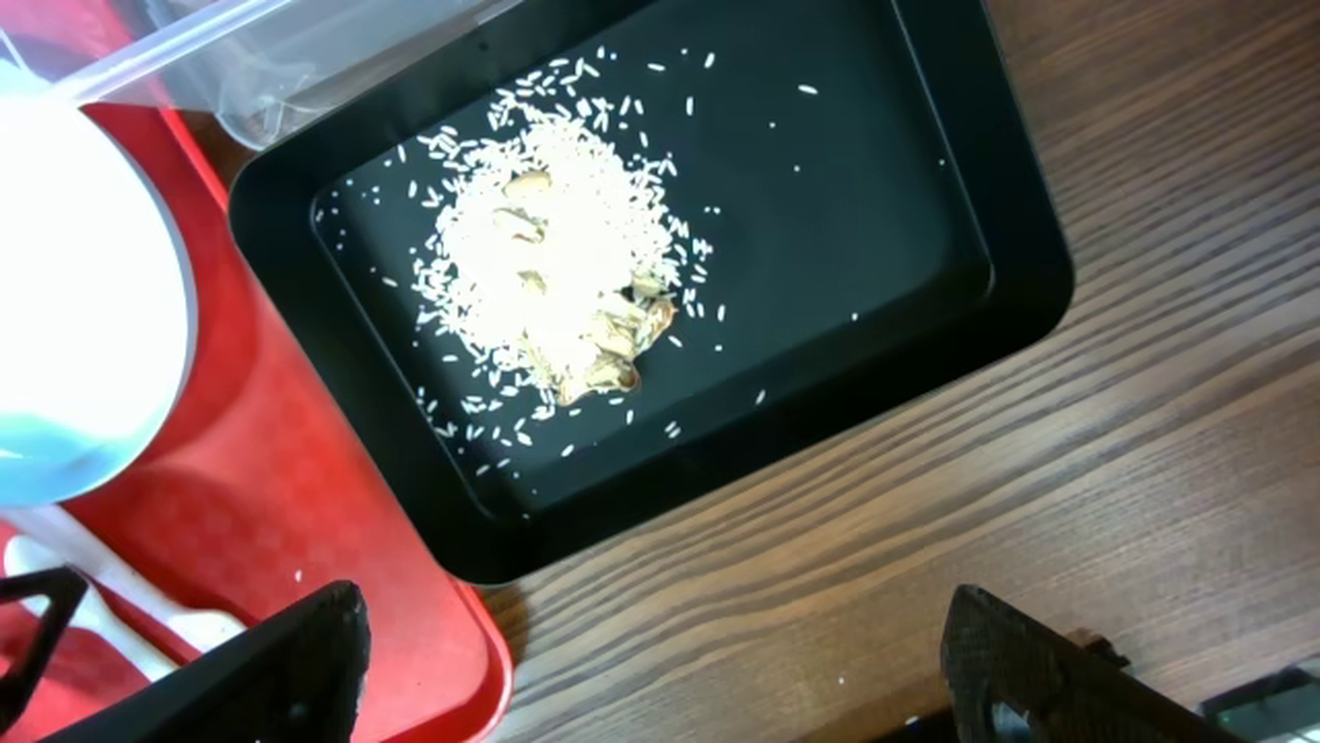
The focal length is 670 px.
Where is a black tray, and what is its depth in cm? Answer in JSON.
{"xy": [892, 269], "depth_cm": 27.7}
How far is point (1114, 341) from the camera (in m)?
0.285
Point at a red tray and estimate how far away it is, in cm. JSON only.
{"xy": [250, 514], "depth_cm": 30.6}
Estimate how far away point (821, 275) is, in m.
0.278
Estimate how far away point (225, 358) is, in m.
0.289
